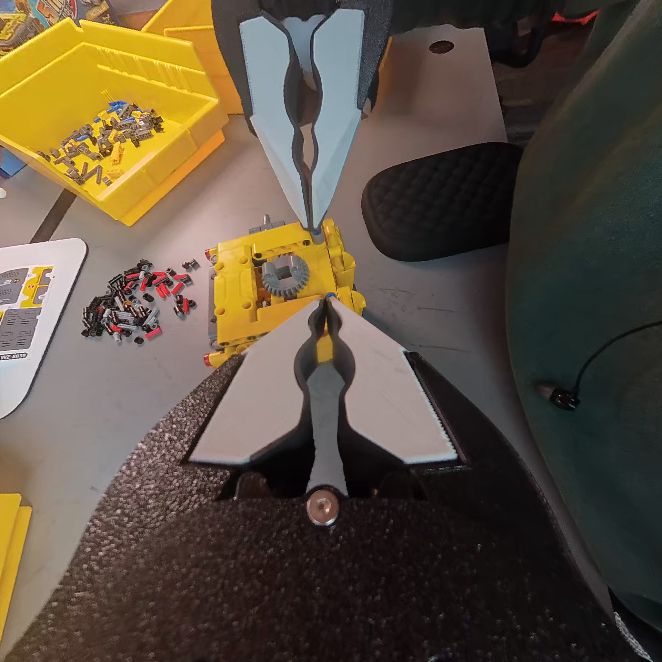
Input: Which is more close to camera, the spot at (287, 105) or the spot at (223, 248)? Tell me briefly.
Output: Going with the spot at (287, 105).
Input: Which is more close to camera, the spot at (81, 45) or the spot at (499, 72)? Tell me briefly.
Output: Going with the spot at (81, 45).
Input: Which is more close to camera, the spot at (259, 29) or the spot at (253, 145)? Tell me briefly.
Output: Going with the spot at (259, 29).
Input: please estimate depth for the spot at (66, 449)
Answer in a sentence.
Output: I'd estimate 25.0 cm.
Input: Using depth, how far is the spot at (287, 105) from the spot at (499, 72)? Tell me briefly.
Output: Straight line: 215.4 cm.
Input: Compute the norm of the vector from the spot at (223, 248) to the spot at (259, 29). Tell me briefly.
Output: About 11.2 cm.
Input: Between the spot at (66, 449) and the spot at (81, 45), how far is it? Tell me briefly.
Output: Somewhere around 58.4 cm.
